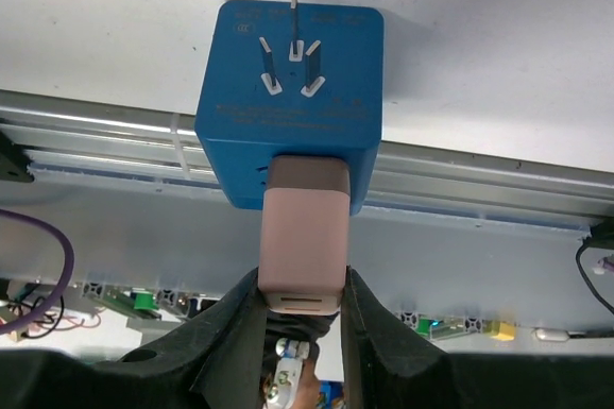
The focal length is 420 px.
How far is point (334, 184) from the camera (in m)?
0.130
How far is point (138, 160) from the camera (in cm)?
26.6
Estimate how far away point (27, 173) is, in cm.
28.2
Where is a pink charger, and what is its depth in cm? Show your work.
Pixel: (306, 200)
Opposite edges: (299, 314), (310, 156)
Span in pixels = sqrt((310 - 299)^2 + (314 - 156)^2) = 158 px
Physical span ≈ 5.3 cm
Depth = focal length * physical span / span in pixels = 420 * 5.3 / 158 = 14.1 cm
